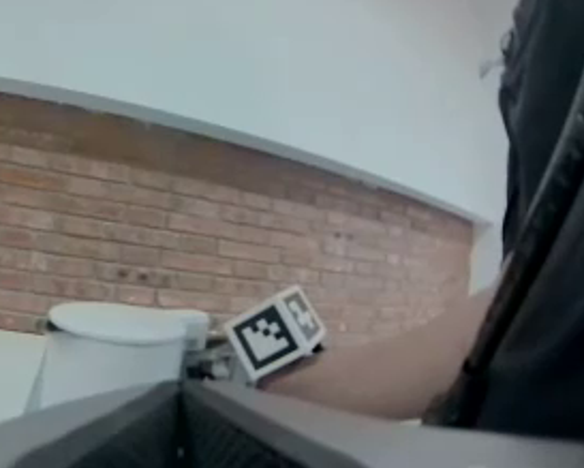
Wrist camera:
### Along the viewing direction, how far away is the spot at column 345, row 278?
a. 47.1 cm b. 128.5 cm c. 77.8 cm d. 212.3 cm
b.

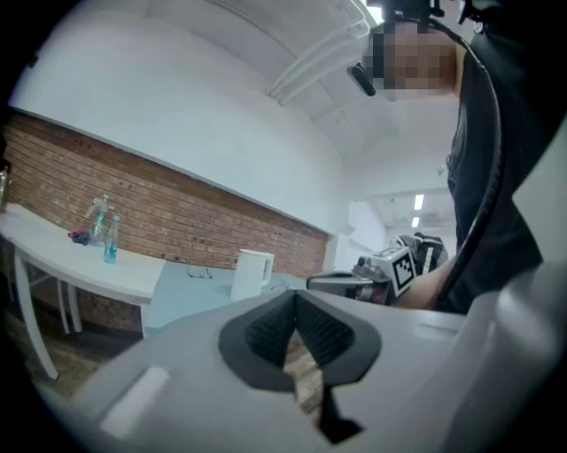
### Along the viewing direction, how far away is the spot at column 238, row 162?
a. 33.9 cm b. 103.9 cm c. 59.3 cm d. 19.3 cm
b.

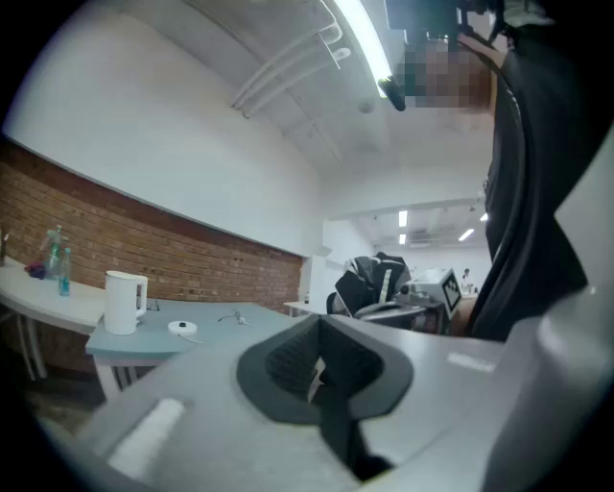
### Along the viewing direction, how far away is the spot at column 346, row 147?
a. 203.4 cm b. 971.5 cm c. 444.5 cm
a.

